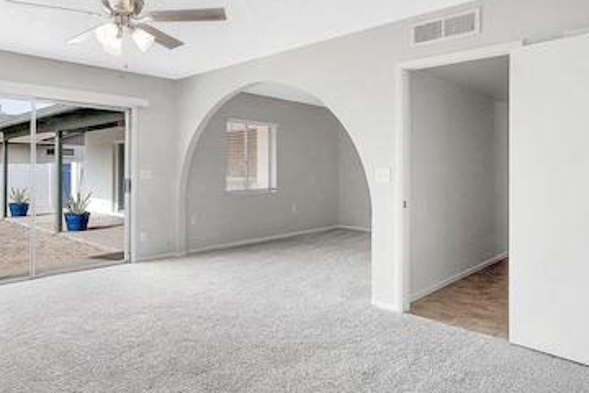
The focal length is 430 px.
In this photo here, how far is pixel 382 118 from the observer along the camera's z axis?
396 centimetres

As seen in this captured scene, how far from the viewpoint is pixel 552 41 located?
307 cm

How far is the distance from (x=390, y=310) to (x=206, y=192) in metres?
3.41

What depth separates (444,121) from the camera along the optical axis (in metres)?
4.73

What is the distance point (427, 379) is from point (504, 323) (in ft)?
4.49

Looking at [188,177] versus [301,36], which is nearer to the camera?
[301,36]

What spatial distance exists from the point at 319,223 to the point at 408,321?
190 inches

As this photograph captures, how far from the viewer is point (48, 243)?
253 inches

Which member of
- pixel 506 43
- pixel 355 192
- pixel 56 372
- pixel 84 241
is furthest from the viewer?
pixel 355 192

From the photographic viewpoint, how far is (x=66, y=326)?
3.18m

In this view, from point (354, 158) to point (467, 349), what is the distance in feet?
19.2

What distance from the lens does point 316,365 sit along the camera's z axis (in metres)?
2.84

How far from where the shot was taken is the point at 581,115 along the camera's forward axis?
118 inches

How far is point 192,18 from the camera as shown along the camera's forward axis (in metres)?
2.58

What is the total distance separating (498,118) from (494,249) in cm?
174

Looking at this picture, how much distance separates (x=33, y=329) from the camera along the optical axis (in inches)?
121

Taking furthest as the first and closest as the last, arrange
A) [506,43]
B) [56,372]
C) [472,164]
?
[472,164], [506,43], [56,372]

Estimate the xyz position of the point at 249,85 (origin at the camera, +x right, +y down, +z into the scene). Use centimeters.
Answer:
(-56, -132, 502)

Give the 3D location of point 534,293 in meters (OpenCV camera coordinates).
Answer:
(1.56, 0.64, 3.28)

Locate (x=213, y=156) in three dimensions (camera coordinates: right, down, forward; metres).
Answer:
(-1.31, -0.64, 6.59)

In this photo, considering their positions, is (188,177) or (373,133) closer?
(373,133)

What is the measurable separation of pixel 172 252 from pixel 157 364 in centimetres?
338

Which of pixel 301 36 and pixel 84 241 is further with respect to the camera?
pixel 84 241
